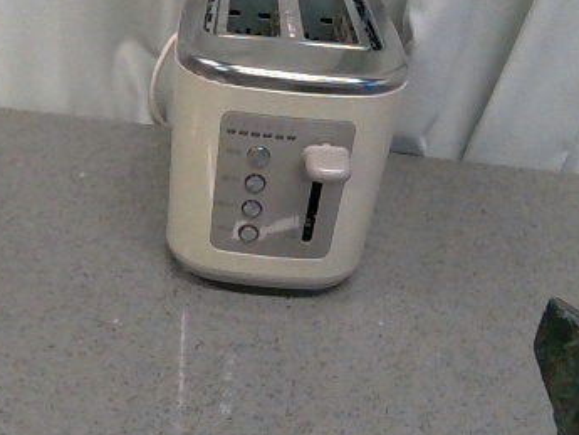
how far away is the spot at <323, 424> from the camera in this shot 0.418 m
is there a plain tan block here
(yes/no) No
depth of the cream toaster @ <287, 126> 0.413 m
